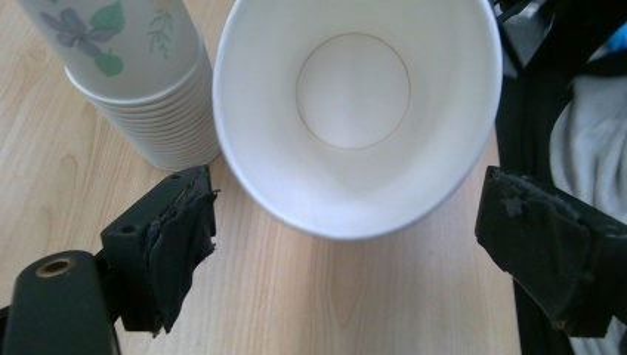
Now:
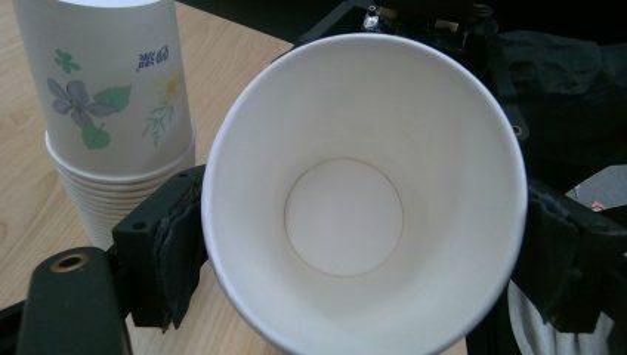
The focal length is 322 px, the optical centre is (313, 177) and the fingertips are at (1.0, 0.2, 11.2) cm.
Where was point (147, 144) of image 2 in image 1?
[158, 59]
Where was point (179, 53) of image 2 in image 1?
out of view
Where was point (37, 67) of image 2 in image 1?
[25, 2]
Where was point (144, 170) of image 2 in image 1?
[166, 85]
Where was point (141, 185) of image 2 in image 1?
[168, 100]
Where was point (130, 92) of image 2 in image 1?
[122, 8]
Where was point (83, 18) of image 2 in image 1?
out of view
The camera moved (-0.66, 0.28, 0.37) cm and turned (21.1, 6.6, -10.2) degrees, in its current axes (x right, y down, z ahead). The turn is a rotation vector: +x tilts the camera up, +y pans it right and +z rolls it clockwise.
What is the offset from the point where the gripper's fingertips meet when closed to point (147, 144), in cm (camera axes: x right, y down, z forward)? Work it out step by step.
In image 1: (158, 59)
Lens distortion: small
With the camera's turn undone = (158, 59) rotated by (-21.1, -6.6, 10.2) degrees = (137, 151)
Parallax in x = 137 - 147 = -10 px
Pixels from centre = 137 - 313 = -176 px
Depth = (focal length * move right - pixels from centre * move ahead) / parallax = (322 * (-0.66) - (-176) * 0.37) / (-10) = (-212.52 - (-65.12)) / (-10) = -147.4 / (-10) = 14.7 cm
Right of the camera = (x - centre x) * depth / focal length = (147 - 313) * 14.7 / 322 = -7.6 cm
Down from the camera = (y - centre y) * depth / focal length = (144 - 177) * 14.7 / 322 = -1.5 cm
From the fingertips = (right, down, depth) - fingertips = (-7.6, -1.5, 14.7) - (1.0, 0.2, 11.2) = (-8.6, -1.7, 3.5) cm
Between the fingers? no
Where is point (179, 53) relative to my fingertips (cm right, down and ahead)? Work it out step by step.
In image 1: out of view, so can't triangulate
Depth by eye ~ 14.3 cm
Right of the camera = (x - centre x) * depth / focal length = (179 - 313) * 14.3 / 322 = -6.0 cm
Down from the camera = (y - centre y) * depth / focal length = (53 - 177) * 14.3 / 322 = -5.5 cm
From the fingertips = (right, down, depth) - fingertips = (-6.0, -5.5, 14.3) - (1.0, 0.2, 11.2) = (-7.0, -5.7, 3.1) cm
Between the fingers? no
